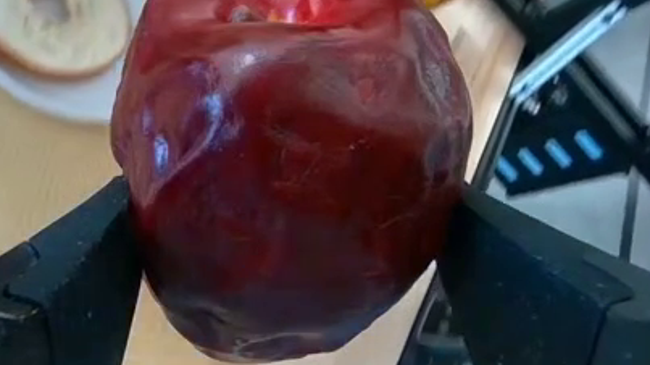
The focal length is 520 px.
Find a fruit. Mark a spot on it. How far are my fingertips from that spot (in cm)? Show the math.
Where the fingertips would meet: at (297, 202), depth ~ 11.0 cm
Fruit: at (294, 107), depth ~ 7.4 cm
Forward = object depth - fingertip depth = 7.4 - 11.0 = -3.6 cm
Right of the fingertips ~ -0.4 cm
Down from the fingertips ~ -2.0 cm
Distance = sqrt(forward**2 + right**2 + down**2) = sqrt((-3.6)**2 + (-0.4)**2 + (-2.0)**2) = 4.1 cm
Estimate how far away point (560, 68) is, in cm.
68.6
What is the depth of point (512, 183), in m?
0.809
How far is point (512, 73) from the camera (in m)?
0.663
